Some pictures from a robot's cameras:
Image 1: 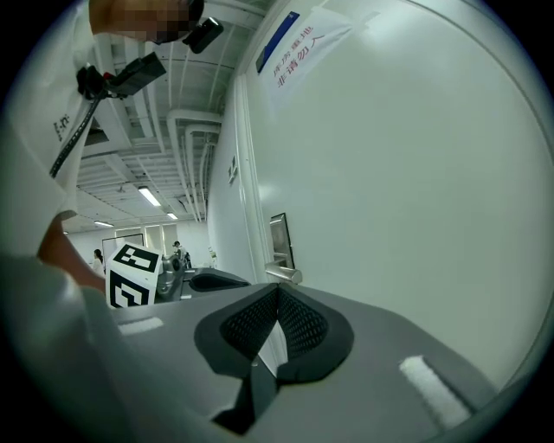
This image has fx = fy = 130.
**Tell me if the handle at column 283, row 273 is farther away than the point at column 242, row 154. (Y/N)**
N

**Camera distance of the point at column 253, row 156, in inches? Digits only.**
17

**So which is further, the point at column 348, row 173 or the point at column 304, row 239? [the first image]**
point at column 304, row 239

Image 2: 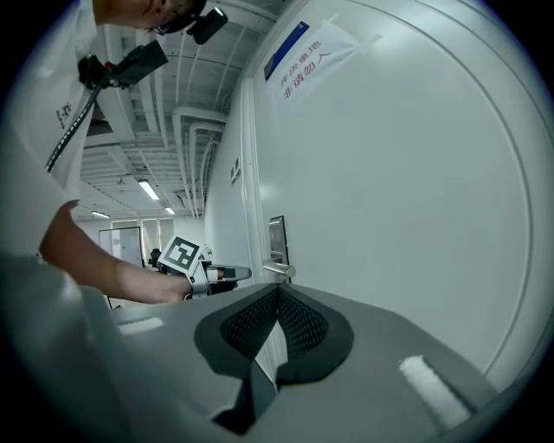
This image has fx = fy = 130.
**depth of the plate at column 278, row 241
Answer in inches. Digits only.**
14

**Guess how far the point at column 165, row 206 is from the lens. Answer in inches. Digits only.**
136

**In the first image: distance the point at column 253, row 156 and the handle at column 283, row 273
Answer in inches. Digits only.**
16

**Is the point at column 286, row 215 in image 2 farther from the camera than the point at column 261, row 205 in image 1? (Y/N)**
N

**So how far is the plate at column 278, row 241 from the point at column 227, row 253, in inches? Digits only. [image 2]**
31

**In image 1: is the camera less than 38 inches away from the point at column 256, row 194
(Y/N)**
Y

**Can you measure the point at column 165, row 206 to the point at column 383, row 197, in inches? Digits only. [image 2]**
199

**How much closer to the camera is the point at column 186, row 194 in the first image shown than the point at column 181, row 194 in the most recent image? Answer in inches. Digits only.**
23

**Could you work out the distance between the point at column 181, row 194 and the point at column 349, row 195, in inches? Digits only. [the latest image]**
160

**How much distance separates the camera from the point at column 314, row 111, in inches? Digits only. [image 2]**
9

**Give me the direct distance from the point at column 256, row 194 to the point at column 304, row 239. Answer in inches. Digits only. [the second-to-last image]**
10

